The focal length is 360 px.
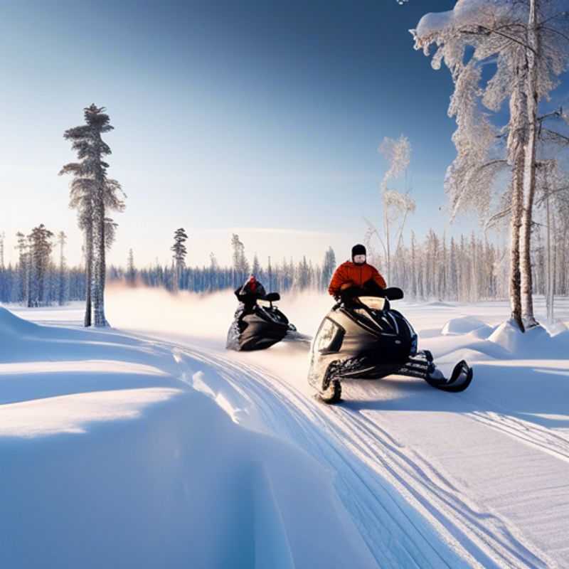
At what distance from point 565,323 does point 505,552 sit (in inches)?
487

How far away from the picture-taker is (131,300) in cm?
3603

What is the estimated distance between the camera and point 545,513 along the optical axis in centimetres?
230

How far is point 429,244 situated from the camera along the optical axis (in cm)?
6769

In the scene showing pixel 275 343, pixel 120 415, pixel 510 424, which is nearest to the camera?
pixel 120 415

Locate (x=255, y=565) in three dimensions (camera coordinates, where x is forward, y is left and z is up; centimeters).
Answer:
(156, 12, -121)

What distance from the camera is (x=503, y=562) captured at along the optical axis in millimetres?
1903

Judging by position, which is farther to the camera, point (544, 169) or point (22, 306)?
point (22, 306)

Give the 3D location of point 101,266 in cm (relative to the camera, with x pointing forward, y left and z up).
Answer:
(1794, 907, 90)

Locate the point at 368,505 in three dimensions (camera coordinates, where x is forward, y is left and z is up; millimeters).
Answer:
(2369, -551, -1445)

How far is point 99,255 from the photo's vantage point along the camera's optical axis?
18.0 m

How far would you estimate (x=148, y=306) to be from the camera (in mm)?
30781

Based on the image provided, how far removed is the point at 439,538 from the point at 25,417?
2359 mm

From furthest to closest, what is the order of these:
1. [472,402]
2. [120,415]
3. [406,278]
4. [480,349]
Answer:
[406,278] > [480,349] > [472,402] > [120,415]

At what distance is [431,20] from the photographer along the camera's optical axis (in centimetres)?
891

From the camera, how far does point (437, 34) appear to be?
9.07 m

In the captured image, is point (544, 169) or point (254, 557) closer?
point (254, 557)

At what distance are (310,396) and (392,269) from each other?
2429 cm

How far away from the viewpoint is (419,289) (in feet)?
216

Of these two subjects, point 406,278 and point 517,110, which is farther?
point 406,278

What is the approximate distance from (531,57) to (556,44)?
36.2 inches

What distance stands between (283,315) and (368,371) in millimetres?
4898

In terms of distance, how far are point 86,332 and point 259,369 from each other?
26.4ft
